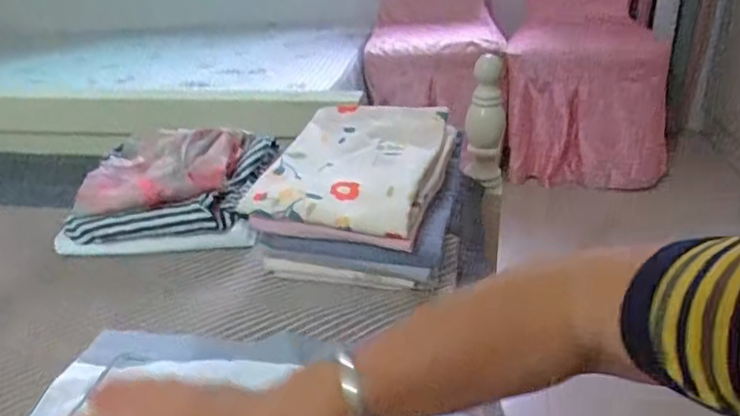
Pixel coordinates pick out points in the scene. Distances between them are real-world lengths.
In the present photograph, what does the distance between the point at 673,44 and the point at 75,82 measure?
6.054ft

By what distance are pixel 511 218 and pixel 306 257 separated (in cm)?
106.0

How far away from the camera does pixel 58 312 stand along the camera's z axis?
0.613 meters

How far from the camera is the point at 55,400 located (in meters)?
0.499

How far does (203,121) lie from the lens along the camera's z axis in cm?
89.6

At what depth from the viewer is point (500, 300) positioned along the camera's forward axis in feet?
1.207

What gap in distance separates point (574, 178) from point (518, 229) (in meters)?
0.503

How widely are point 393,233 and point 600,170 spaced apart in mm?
1620

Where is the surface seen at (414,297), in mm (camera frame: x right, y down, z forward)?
(46, 94, 600)

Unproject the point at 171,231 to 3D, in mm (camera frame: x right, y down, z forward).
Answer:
(-235, 28, 676)

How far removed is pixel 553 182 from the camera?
1.942 meters

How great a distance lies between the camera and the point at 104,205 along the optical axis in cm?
68.5

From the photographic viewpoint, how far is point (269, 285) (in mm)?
641

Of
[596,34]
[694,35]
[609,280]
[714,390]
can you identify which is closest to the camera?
[714,390]

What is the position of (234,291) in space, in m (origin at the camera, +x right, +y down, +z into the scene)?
(-0.153, 0.094, 0.646)

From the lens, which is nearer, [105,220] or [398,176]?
[398,176]

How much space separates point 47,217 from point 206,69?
118.3cm

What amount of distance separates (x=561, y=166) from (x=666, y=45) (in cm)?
47.3

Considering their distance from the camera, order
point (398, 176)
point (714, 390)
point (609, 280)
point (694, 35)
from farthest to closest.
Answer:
1. point (694, 35)
2. point (398, 176)
3. point (609, 280)
4. point (714, 390)

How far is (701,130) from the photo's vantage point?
2089 millimetres

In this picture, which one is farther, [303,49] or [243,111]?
[303,49]

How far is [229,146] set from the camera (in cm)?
73.0

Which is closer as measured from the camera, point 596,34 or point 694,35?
point 596,34
